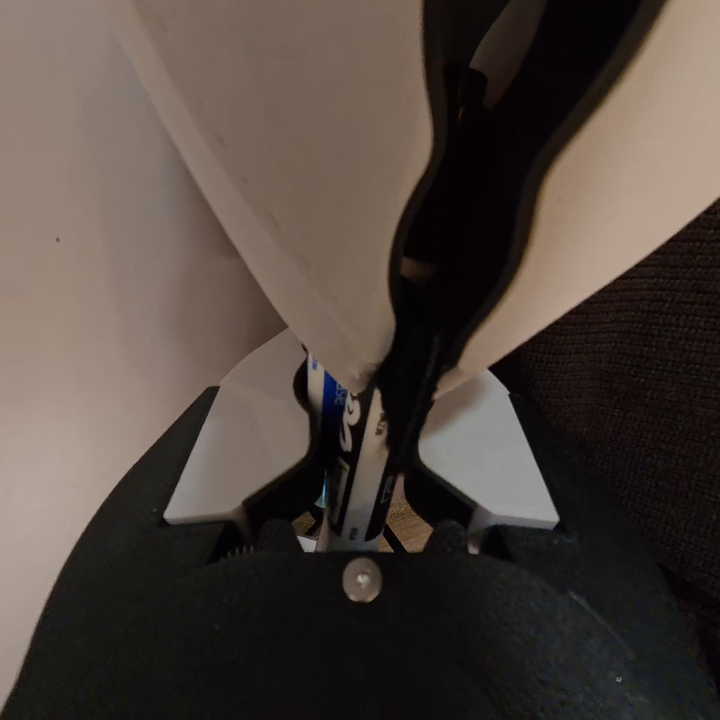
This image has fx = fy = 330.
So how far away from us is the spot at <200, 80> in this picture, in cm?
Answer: 2.5 centimeters
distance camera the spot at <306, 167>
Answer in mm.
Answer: 30 millimeters
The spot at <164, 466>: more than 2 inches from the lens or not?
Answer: yes
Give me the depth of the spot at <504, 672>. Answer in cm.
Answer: 4.2 centimeters
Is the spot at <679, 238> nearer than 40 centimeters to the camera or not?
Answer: yes
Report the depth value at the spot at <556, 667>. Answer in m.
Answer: 0.042 meters
